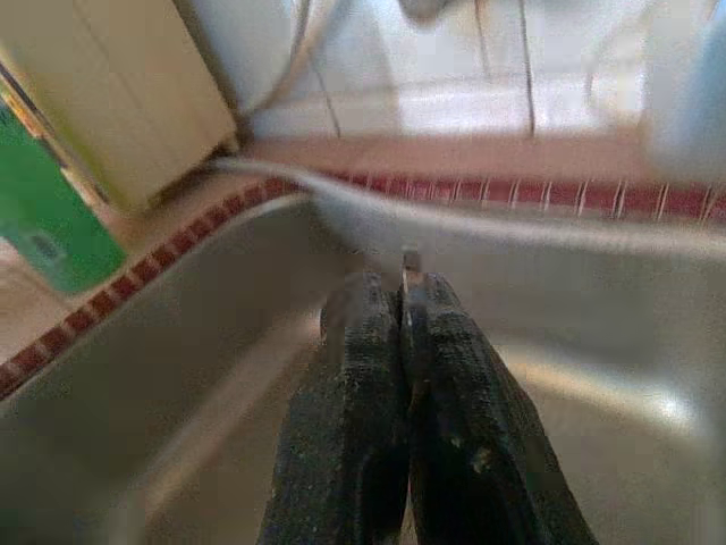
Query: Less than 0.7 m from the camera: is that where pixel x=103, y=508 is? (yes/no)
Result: Yes
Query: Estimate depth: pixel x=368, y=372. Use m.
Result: Approx. 0.064 m
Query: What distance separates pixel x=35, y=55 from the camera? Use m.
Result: Approx. 0.339 m
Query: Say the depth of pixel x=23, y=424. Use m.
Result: Approx. 0.305 m
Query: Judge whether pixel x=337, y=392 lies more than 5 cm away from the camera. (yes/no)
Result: Yes
